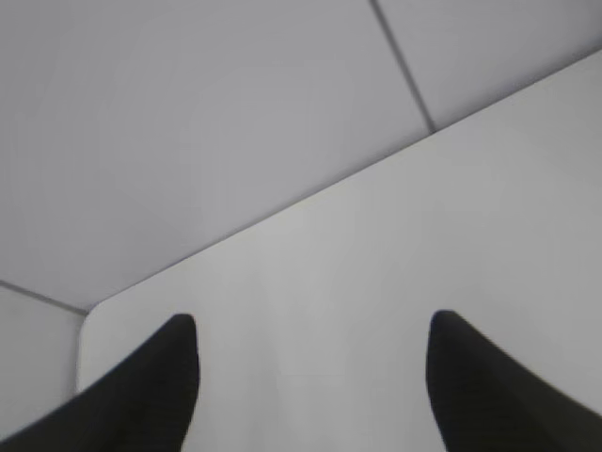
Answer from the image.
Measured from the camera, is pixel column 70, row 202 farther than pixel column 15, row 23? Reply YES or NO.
YES

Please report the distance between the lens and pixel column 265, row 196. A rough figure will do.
I'd estimate 42 cm.

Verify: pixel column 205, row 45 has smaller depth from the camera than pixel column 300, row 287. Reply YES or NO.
YES

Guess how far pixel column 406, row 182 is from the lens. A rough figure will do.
39 cm, roughly.

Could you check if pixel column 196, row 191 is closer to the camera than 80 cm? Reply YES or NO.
YES

